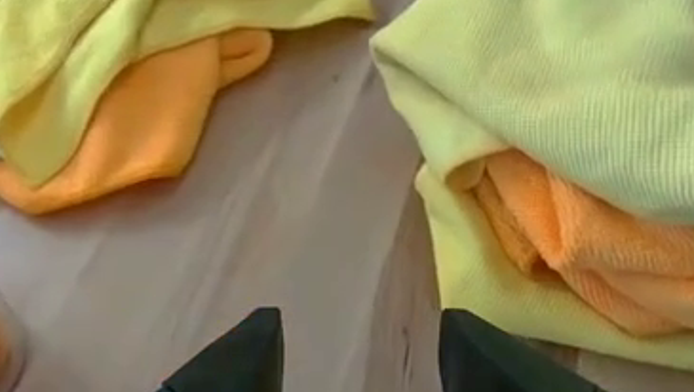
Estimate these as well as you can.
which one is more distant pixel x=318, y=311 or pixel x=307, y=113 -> Pixel x=307, y=113 is further.
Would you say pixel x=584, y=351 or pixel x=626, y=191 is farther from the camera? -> That's pixel x=584, y=351.
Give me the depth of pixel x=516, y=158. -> I'd estimate 250 millimeters.
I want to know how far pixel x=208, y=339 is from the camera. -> It's roughly 263 millimeters from the lens.
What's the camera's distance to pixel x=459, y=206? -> 267 millimeters, roughly.
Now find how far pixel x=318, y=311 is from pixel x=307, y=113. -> I'd say 121 millimeters.
